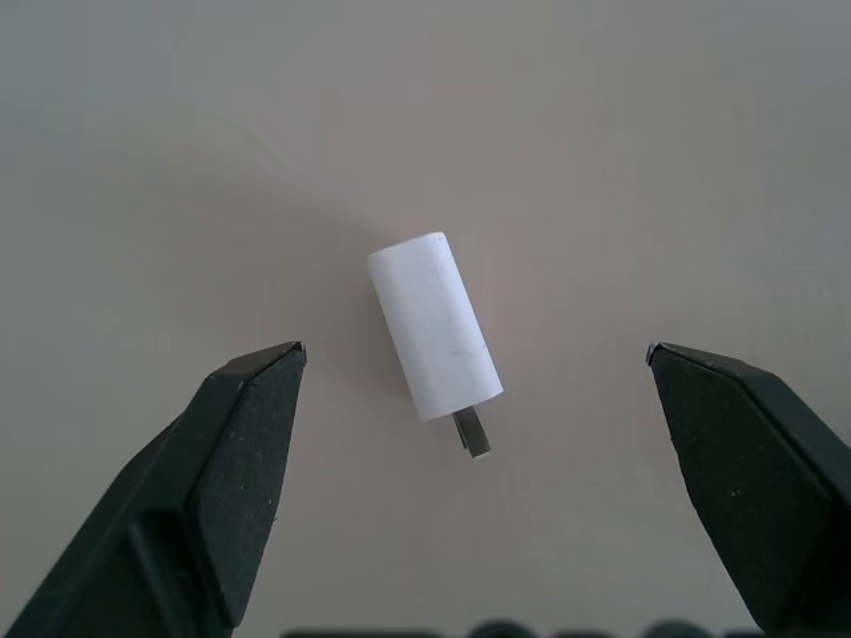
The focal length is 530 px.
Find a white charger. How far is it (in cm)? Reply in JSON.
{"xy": [434, 326], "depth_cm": 14.2}
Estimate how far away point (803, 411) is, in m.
0.07
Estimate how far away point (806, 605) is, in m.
0.06
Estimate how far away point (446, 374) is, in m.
0.14
